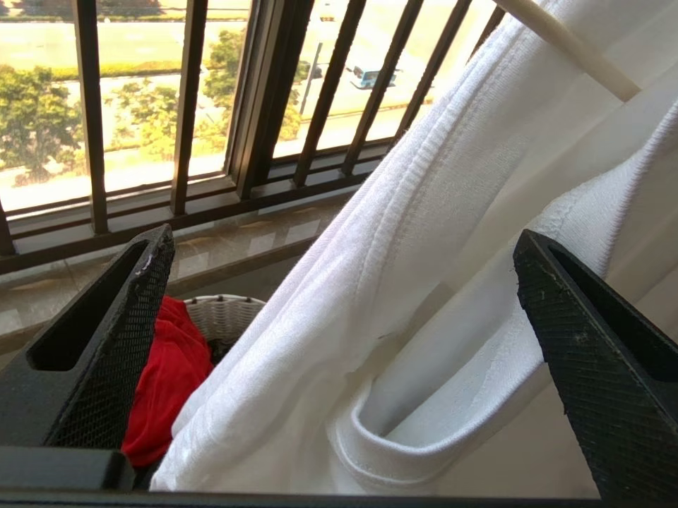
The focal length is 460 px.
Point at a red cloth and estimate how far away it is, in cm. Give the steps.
Position in the image: (177, 369)
Endpoints: (150, 464), (191, 319)
Size in pixels = √((191 − 150)² + (464 − 319)²) = 151 px
True size ≈ 18.2 cm
Depth = focal length × true size / size in pixels = 460 × 18.2 / 151 = 55.4 cm
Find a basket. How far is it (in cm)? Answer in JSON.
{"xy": [221, 312], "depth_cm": 69.1}
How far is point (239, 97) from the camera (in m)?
0.76
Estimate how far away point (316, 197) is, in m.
0.98
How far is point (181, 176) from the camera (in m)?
0.71
